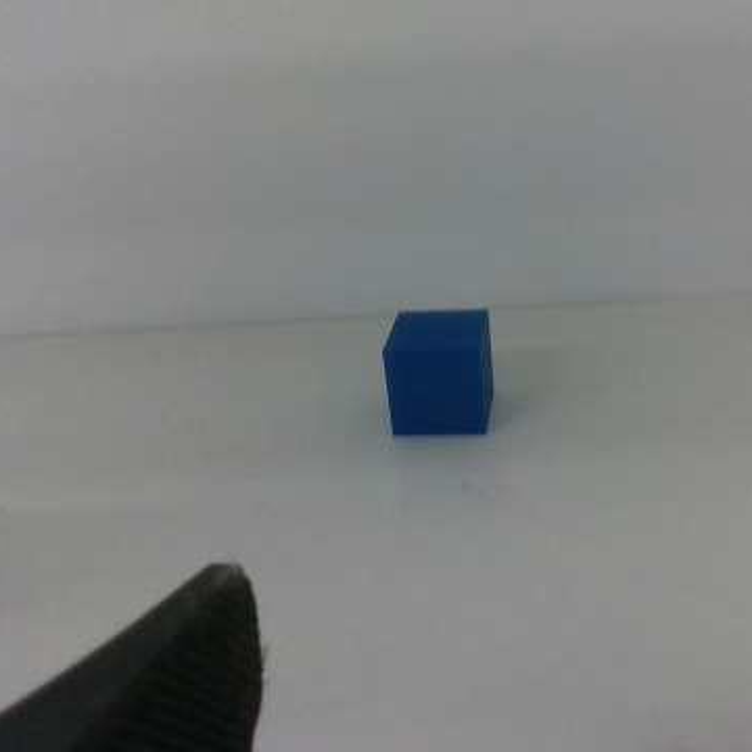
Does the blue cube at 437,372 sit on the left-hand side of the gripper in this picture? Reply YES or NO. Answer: YES
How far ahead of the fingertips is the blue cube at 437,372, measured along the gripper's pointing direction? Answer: Approximately 347 millimetres
